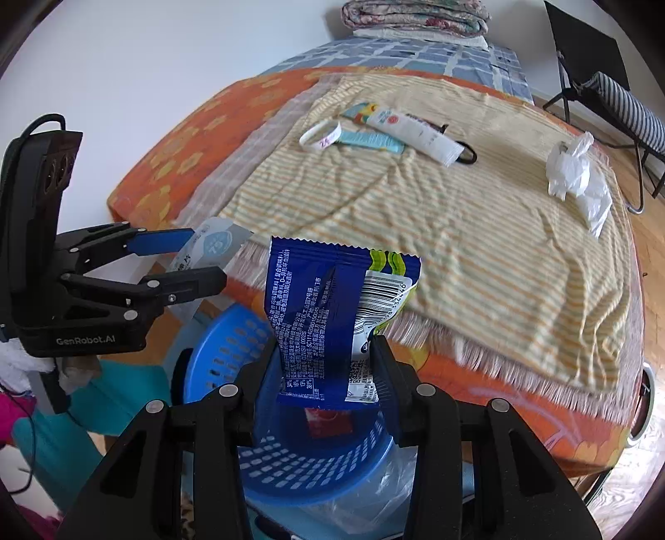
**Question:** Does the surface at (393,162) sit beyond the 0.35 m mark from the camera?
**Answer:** no

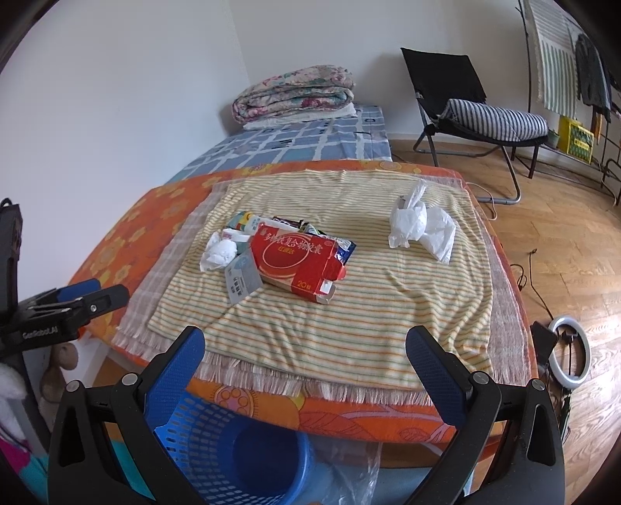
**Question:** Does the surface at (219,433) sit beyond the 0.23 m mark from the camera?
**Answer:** yes

